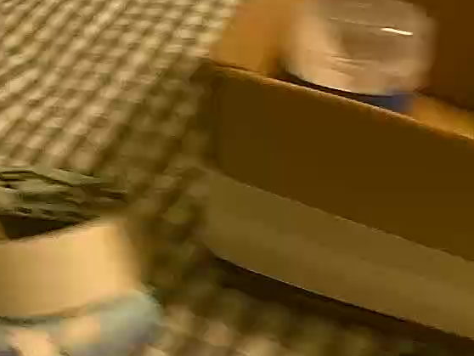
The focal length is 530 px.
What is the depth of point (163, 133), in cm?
31.0
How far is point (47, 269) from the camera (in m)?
0.189
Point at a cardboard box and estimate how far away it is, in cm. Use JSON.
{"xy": [340, 198], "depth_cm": 15.9}
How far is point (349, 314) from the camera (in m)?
0.206
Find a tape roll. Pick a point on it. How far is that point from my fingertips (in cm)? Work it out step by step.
Where the fingertips would meet: at (185, 351), depth ≈ 12.9 cm
Tape roll: at (65, 271), depth ≈ 19.0 cm
Ahead = object depth - fingertip depth = 19.0 - 12.9 = 6.1 cm
Right of the fingertips ≈ -4.4 cm
Down from the fingertips ≈ -1.2 cm
Total distance = sqrt(ahead^2 + right^2 + down^2) = sqrt(6.1^2 + (-4.4)^2 + (-1.2)^2) = 7.6 cm
